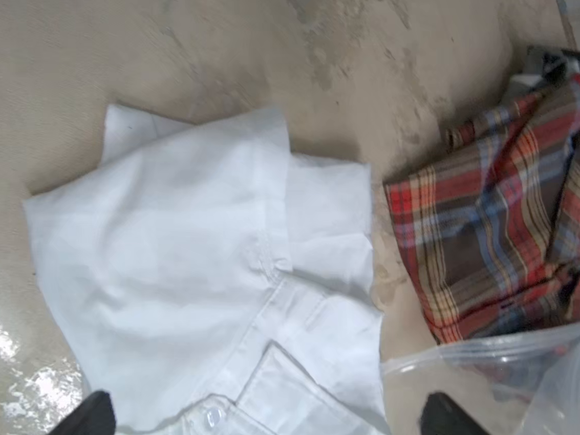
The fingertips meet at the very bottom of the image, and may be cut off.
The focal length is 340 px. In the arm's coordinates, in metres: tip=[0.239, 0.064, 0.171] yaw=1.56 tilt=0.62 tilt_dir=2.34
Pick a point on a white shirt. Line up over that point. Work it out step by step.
White shirt: at (202, 262)
Going straight down, the gripper lands at: (181, 293)
Gap right in the image ≈ 0.013 m
Gap up in the image ≈ 0.017 m
Image right, in the arm's axes = (cos(yaw), sin(yaw)) = (cos(1.56), sin(1.56)) = (0.011, 1.000)
Image up, in the arm's axes = (-sin(yaw), cos(yaw)) = (-1.000, 0.011)
Move = gap right × image right + gap up × image up = 0.013 × (0.011, 1.000) + 0.017 × (-1.000, 0.011) = (-0.017, 0.013) m
Target = tip + move = (0.239, 0.064) + (-0.017, 0.013) = (0.222, 0.077) m
Length of the move = √((-0.017)² + 0.013²) = 0.021 m
Lined up before the move (within 0.02 m)? 0.021 ≥ 0.02, so no
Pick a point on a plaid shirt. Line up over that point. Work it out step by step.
Plaid shirt: at (504, 230)
Going straight down, the gripper lands at: (181, 293)
Gap right in the image ≈ 0.282 m
Gap up in the image ≈ 0.028 m
Image right, in the arm's axes = (cos(yaw), sin(yaw)) = (cos(1.56), sin(1.56)) = (0.011, 1.000)
Image up, in the arm's axes = (-sin(yaw), cos(yaw)) = (-1.000, 0.011)
Move = gap right × image right + gap up × image up = 0.282 × (0.011, 1.000) + 0.028 × (-1.000, 0.011) = (-0.025, 0.282) m
Target = tip + move = (0.239, 0.064) + (-0.025, 0.282) = (0.214, 0.346) m
Length of the move = √((-0.025)² + 0.282²) = 0.283 m
Lined up before the move (within 0.02 m)? 0.283 ≥ 0.02, so no
